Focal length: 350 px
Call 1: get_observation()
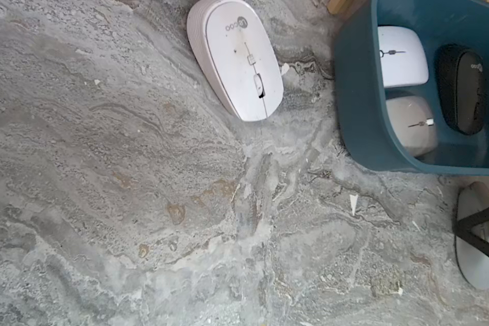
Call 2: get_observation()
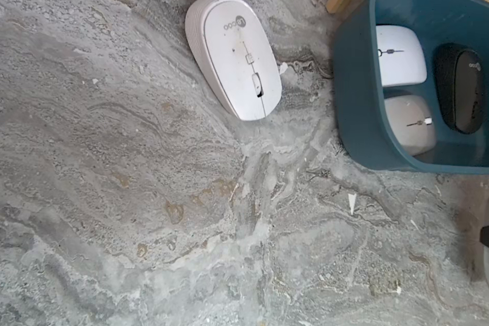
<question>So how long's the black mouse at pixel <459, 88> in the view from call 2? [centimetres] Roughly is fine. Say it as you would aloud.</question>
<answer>Nine centimetres</answer>
